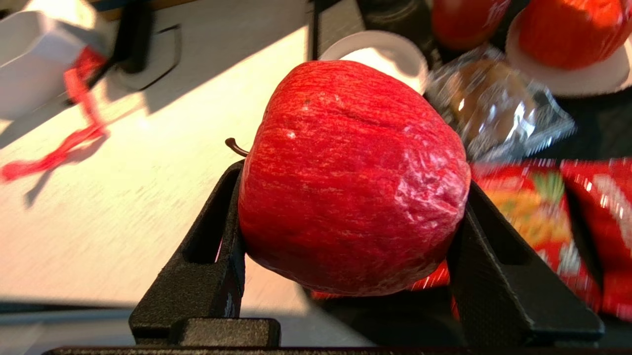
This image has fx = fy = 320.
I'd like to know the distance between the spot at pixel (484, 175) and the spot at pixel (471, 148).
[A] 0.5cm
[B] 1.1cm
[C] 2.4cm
[C] 2.4cm
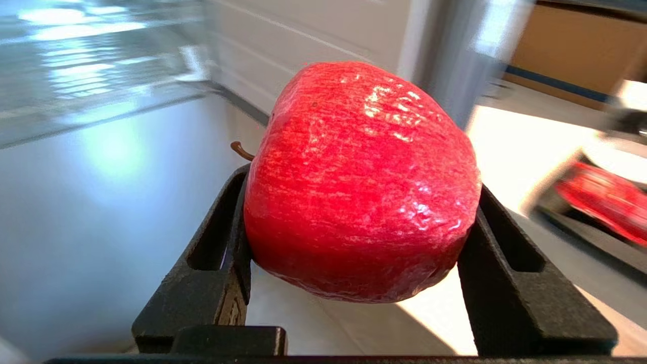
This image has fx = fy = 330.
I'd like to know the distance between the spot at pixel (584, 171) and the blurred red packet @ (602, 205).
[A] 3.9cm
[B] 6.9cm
[B] 6.9cm
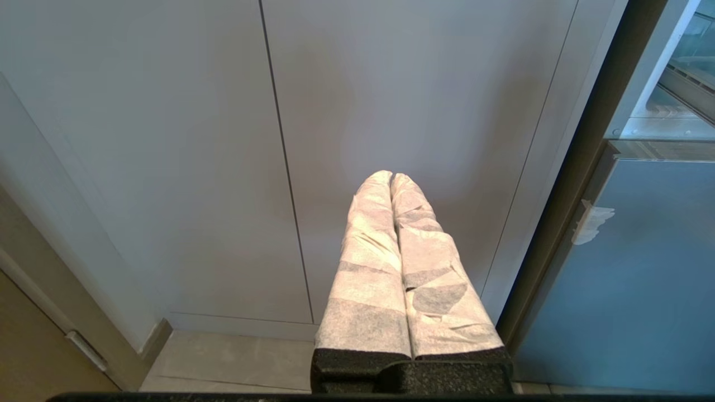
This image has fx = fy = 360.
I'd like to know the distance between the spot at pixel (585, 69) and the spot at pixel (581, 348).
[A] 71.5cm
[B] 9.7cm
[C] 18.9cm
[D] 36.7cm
[A] 71.5cm
